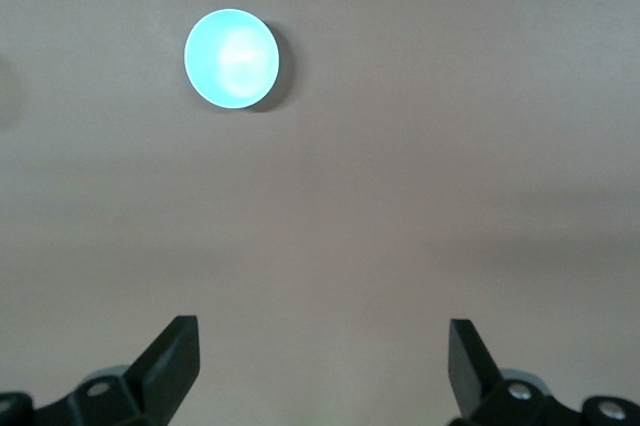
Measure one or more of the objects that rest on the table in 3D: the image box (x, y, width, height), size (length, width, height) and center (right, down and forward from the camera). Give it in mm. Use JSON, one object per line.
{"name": "light blue cup", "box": [184, 9, 95, 99], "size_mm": [119, 112, 36], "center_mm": [-112, -199, 550]}

